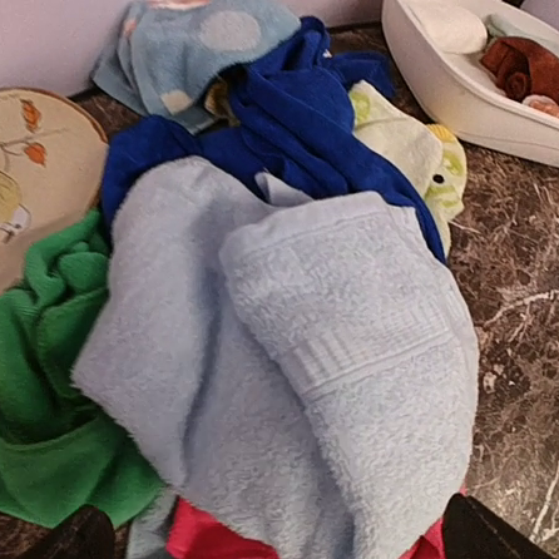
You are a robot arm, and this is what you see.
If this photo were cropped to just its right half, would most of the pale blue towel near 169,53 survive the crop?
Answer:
no
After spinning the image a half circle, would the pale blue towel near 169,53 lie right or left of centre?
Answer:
right
